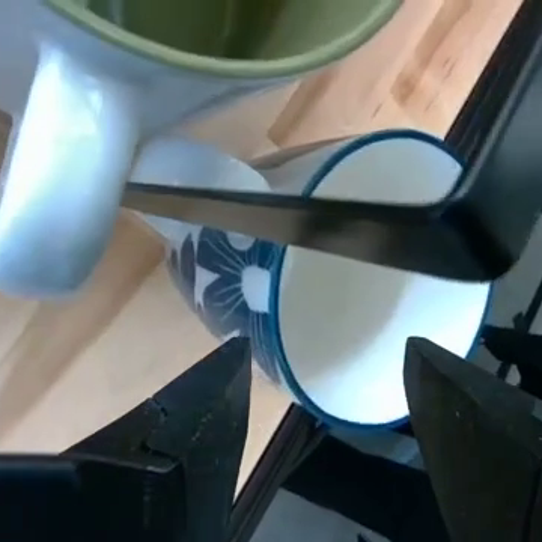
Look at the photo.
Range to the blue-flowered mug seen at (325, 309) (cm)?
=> 13.6
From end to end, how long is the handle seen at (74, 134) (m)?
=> 0.037
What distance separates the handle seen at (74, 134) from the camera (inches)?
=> 2.7
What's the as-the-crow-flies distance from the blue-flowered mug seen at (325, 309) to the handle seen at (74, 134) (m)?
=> 0.084
